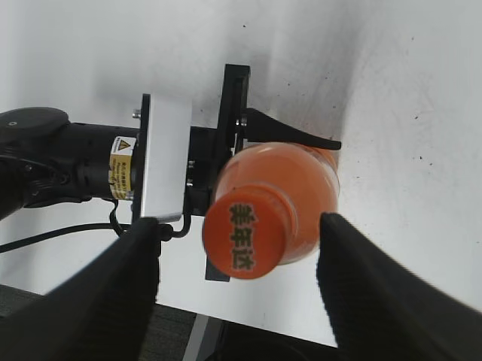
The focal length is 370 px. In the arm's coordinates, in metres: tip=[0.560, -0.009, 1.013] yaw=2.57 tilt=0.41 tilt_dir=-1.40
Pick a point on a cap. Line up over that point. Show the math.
Cap: at (242, 232)
Spot straight below the gripper: (239, 244)
Offset right in the picture ≈ 0.001 m
Offset up in the picture ≈ 0.004 m
Picture right, in the arm's axes = (cos(yaw), sin(yaw)) = (cos(2.57), sin(2.57)) = (-0.841, 0.541)
Picture up, in the arm's axes = (-sin(yaw), cos(yaw)) = (-0.541, -0.841)
Move = offset right * picture right + offset up * picture up = 0.001 * (-0.841, 0.541) + 0.004 * (-0.541, -0.841) = (-0.003, -0.003) m
New position = tip + move = (0.560, -0.009) + (-0.003, -0.003) = (0.557, -0.012) m
Length of the move = sqrt((-0.003)^2 + (-0.003)^2) = 0.004 m
Lined up to begin with (within 0.02 m)? 0.004 < 0.02, so yes
